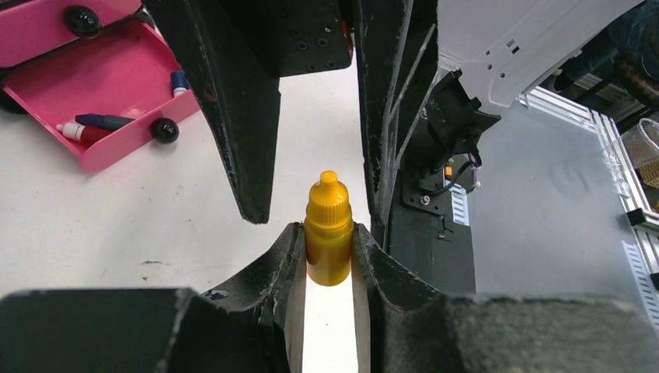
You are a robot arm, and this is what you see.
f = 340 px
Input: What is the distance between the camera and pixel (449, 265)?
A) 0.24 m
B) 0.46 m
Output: B)
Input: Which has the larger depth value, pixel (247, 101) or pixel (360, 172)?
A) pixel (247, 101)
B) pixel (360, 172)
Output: B)
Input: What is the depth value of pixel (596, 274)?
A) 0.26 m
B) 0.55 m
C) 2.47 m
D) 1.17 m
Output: B)
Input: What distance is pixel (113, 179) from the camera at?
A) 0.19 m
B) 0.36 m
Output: B)
